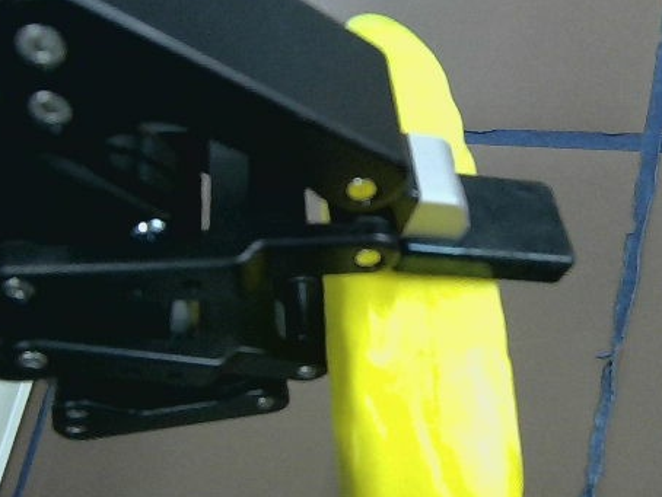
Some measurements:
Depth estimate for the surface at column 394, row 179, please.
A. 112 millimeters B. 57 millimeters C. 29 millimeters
A
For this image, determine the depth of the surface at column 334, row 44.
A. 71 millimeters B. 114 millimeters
B
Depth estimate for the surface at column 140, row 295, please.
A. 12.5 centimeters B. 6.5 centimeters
A
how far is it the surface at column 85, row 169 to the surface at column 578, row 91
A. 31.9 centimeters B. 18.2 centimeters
A
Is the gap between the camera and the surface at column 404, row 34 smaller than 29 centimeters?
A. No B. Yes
B
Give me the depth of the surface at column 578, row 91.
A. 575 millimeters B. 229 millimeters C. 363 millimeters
C
